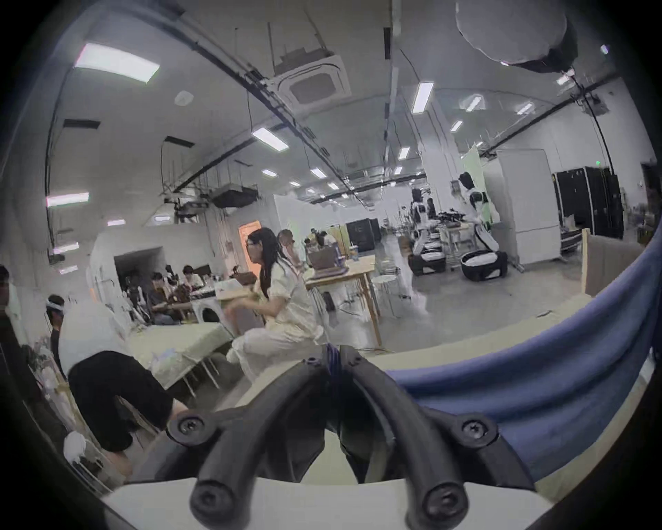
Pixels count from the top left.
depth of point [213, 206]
approximately 20.4ft
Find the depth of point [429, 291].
approximately 8.4ft
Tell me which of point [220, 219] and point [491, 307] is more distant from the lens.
point [220, 219]
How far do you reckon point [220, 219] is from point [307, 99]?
approximately 18.6ft
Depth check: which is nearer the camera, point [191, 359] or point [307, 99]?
point [191, 359]
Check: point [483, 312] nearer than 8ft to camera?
yes
